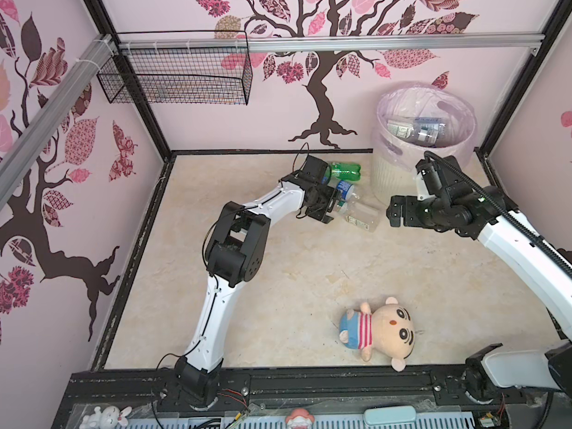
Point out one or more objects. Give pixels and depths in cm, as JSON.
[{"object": "teal eraser block", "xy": [405, 412], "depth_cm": 69.3}, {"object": "black wire basket", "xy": [170, 65], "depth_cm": 95.1}, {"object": "cartoon boy plush doll", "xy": [388, 331], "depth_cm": 76.3}, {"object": "black base rail", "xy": [316, 406], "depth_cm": 73.6}]
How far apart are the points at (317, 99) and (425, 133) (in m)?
0.37
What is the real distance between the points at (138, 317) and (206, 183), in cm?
45.4
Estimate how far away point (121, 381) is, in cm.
77.6
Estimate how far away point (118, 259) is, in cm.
97.5
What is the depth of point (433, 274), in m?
0.94
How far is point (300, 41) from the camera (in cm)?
95.2
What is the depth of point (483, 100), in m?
1.16
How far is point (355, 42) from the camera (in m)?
0.95
